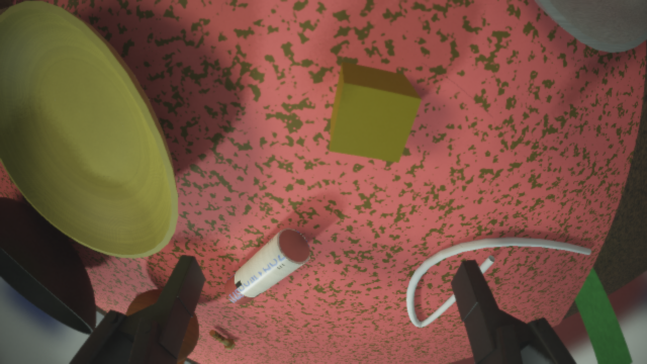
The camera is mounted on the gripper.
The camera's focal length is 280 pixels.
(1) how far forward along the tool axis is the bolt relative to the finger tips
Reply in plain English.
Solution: The bolt is 2.1 in ahead.
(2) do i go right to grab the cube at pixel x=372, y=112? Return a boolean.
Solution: True
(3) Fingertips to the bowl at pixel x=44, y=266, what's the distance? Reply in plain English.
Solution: 7.9 in in a straight line.
